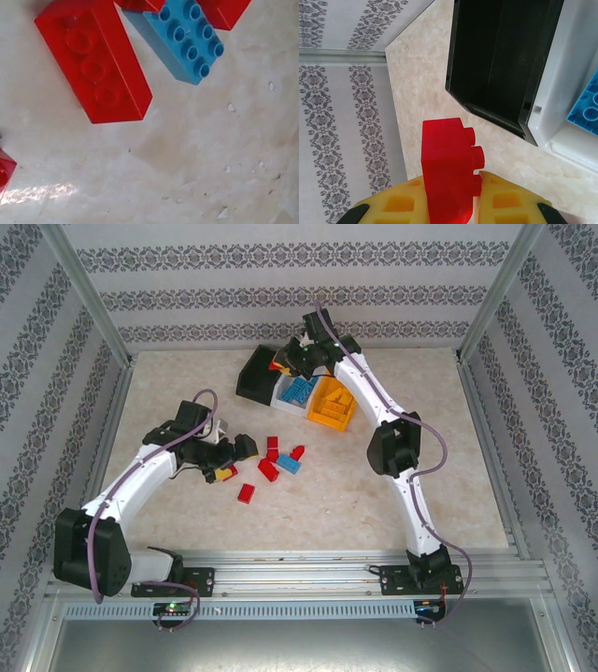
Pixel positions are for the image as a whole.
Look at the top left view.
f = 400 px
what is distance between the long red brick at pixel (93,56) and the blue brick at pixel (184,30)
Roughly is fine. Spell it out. Six centimetres
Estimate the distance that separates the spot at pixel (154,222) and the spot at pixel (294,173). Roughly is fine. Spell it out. Nineteen centimetres
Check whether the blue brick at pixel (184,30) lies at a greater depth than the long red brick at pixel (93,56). Yes
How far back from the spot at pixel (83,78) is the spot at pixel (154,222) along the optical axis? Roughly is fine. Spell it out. Nine centimetres
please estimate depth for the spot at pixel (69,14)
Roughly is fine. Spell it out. Eighteen centimetres
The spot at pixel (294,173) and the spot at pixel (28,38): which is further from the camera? The spot at pixel (294,173)
